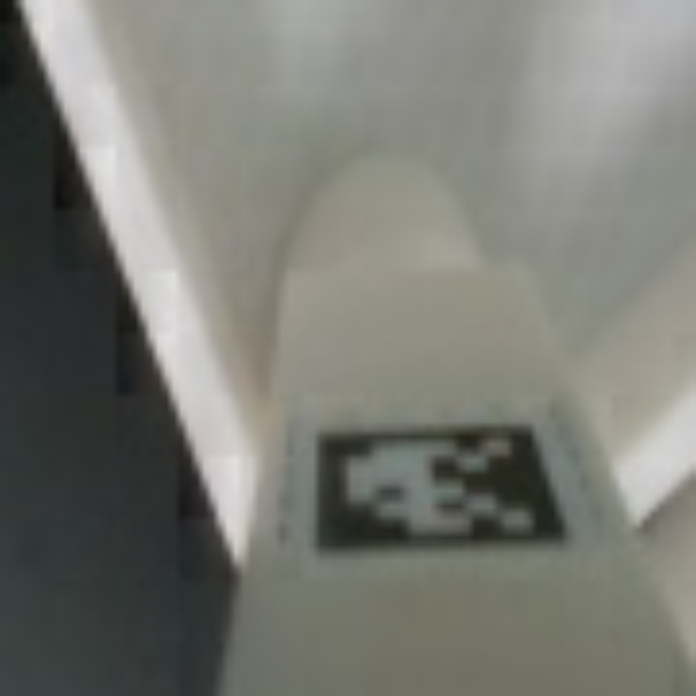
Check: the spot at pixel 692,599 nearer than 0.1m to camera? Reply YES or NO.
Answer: NO
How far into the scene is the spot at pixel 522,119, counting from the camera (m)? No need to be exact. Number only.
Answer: 0.19
